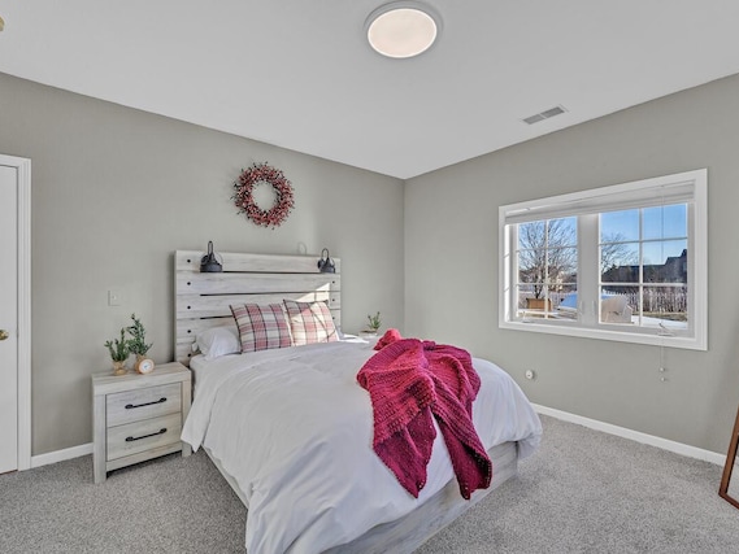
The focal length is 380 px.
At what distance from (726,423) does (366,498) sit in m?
2.64

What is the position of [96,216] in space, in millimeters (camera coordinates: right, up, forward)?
(-1995, 447, 2777)

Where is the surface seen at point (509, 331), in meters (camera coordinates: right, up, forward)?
(1.41, -0.55, 3.76)

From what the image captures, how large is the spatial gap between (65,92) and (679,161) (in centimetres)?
442

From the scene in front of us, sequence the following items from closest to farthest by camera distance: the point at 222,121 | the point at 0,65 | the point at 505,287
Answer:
the point at 0,65 < the point at 222,121 < the point at 505,287

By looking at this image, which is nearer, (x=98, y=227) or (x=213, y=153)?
(x=98, y=227)

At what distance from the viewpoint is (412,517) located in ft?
5.58

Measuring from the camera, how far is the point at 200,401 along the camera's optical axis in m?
2.37

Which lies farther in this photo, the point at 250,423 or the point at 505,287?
the point at 505,287

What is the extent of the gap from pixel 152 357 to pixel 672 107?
14.3 ft

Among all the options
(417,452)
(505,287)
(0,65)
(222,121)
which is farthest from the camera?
(505,287)

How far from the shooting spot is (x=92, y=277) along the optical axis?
276 centimetres

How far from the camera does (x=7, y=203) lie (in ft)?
8.11

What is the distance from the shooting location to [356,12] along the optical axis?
1.88m

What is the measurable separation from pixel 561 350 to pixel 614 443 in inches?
31.7

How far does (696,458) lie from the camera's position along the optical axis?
2.61 meters

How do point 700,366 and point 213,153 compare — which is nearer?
point 700,366

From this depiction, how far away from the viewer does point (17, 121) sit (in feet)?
8.25

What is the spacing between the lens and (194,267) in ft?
10.2

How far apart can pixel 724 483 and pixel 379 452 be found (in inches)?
86.1

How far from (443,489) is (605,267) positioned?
244 cm

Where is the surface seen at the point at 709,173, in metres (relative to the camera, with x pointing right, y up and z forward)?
(2.36, 0.72, 2.58)

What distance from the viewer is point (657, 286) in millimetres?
2932
